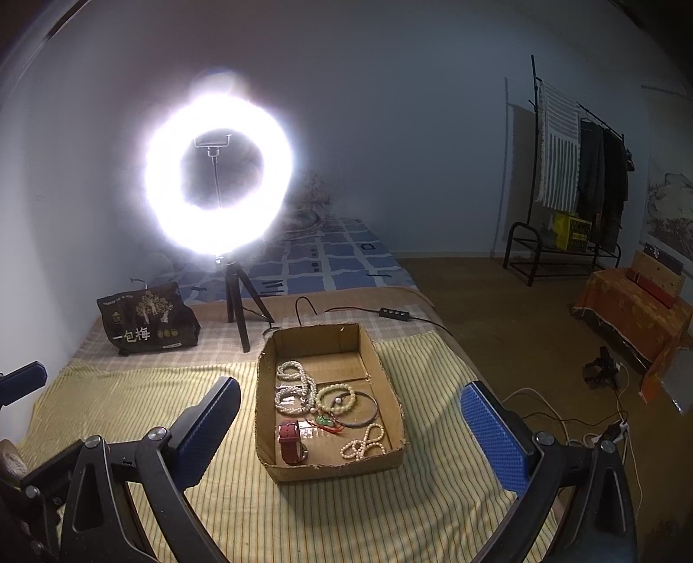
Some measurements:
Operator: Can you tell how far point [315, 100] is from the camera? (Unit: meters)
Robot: I'd say 1.314 meters.
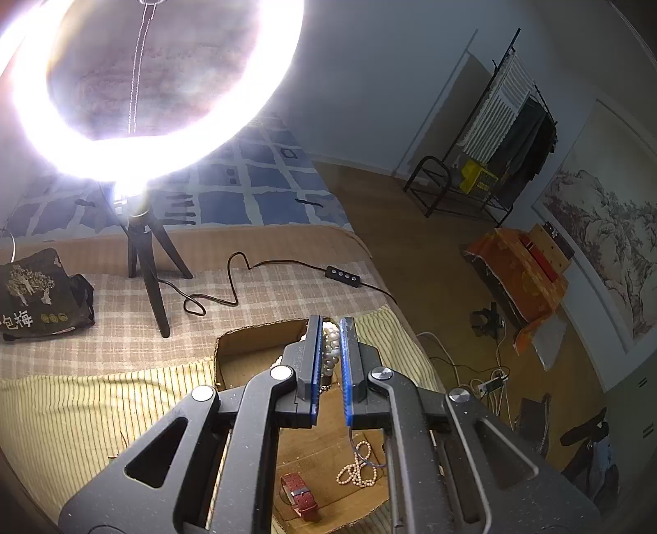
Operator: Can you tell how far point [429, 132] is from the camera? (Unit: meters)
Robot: I'd say 1.836 meters.
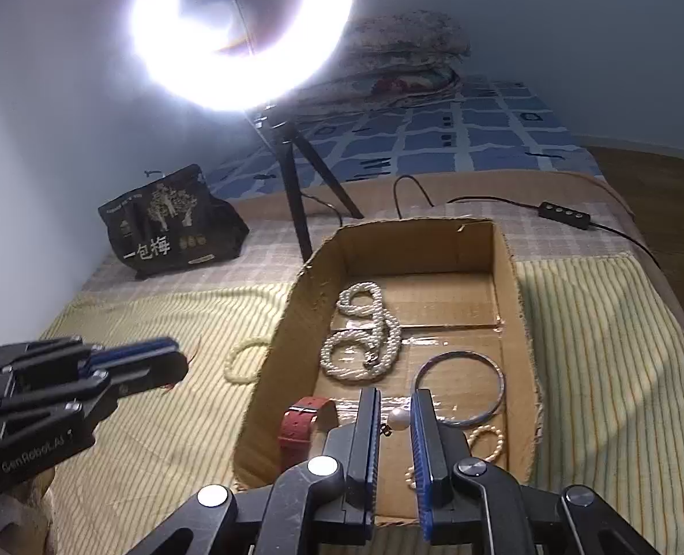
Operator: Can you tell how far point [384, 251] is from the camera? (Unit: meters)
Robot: I'd say 0.360 meters.
